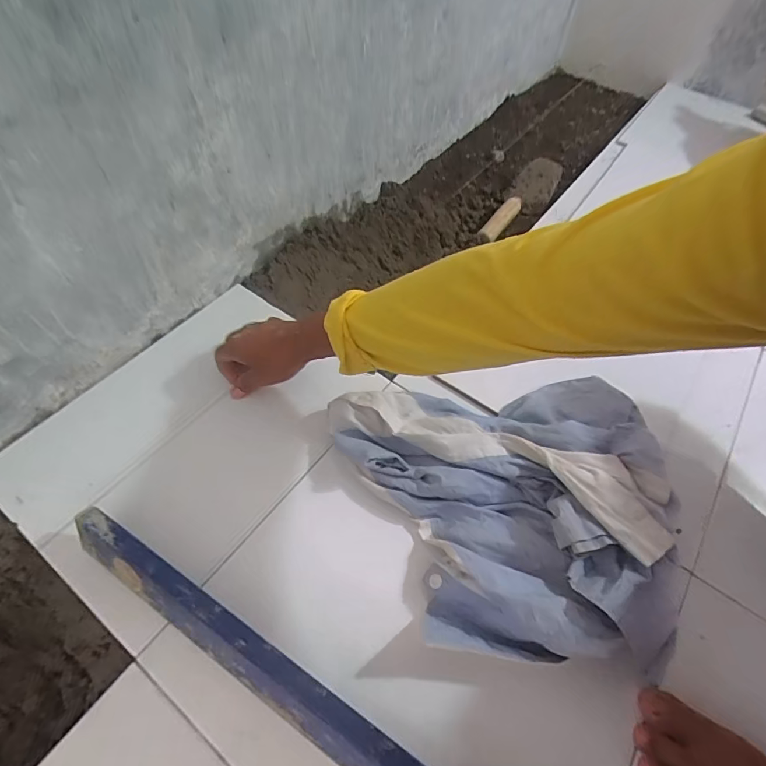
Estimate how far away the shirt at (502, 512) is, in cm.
47.2
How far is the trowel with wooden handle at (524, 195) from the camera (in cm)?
89.0
